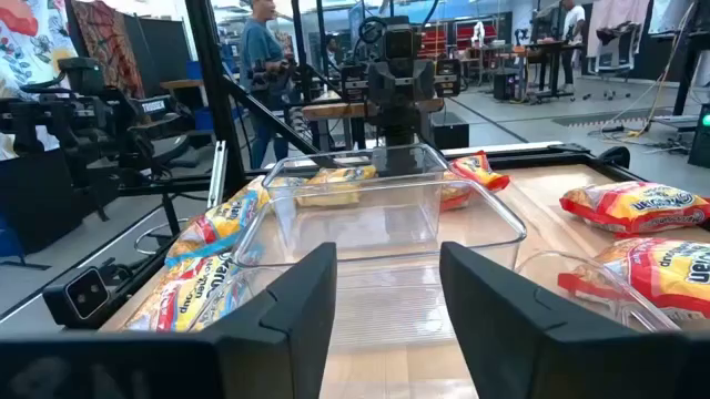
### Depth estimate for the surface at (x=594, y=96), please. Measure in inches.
Looks like 175 in.

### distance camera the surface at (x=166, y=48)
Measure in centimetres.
Estimated at 363 cm.

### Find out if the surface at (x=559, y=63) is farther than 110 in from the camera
yes

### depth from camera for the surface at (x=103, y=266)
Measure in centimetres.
Roughly 43 cm.

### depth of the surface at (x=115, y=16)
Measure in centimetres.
The surface at (x=115, y=16) sits about 329 cm away.

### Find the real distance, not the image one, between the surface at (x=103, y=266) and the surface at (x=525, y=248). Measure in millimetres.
approx 514 mm

